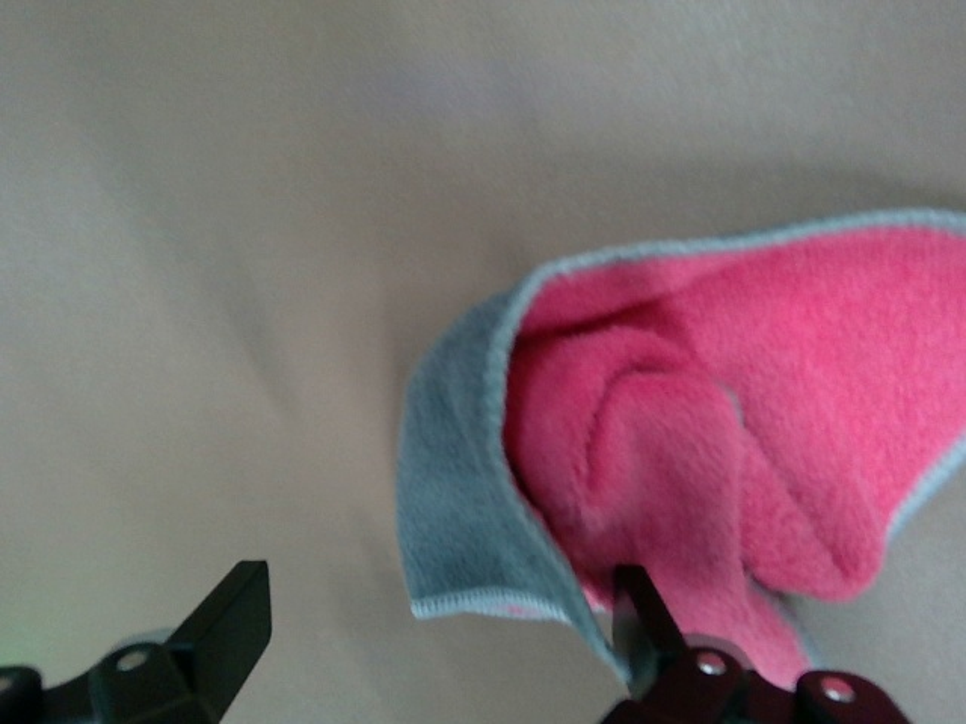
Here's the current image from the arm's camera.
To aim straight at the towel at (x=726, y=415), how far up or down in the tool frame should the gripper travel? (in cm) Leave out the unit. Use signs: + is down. -5.0
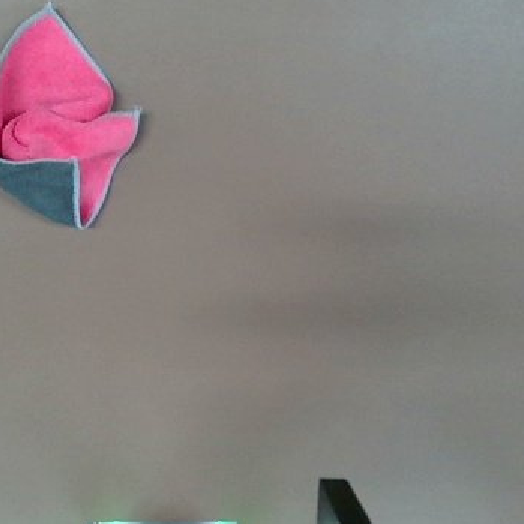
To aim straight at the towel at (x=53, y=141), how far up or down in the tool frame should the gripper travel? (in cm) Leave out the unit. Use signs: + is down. -14.1
